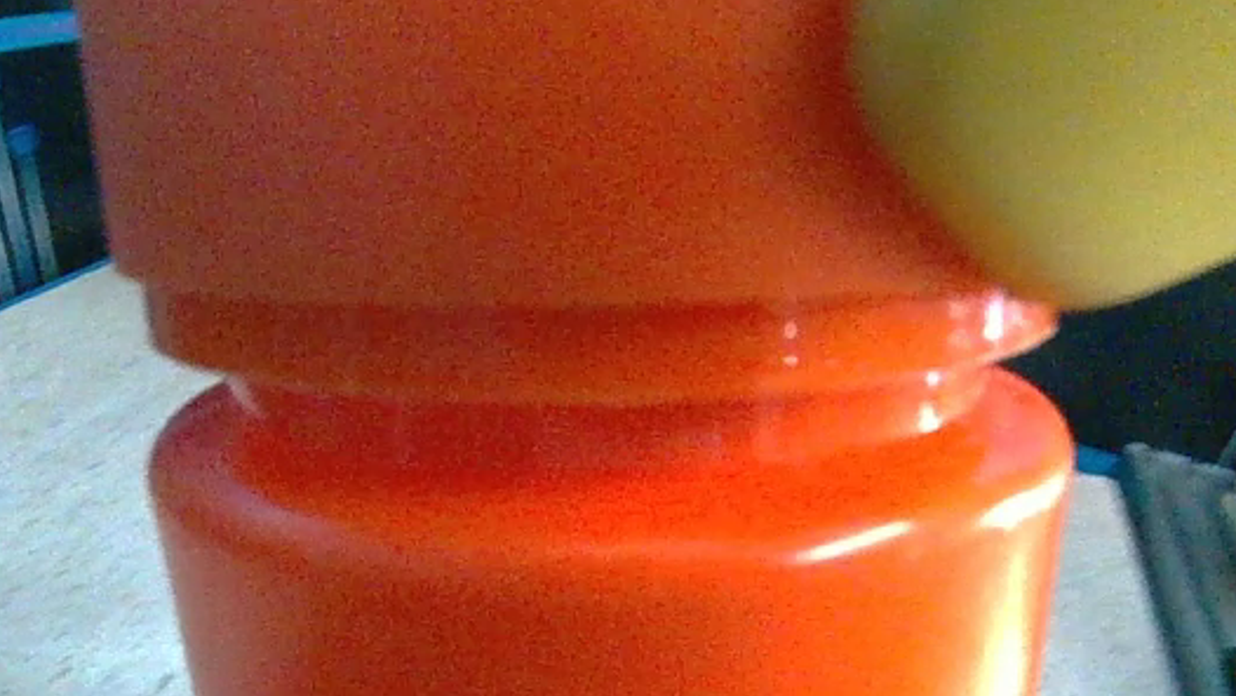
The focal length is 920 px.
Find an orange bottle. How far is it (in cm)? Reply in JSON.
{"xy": [612, 506], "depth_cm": 4.4}
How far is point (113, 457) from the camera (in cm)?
47.0
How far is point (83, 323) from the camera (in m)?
0.576
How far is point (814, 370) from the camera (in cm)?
4.4
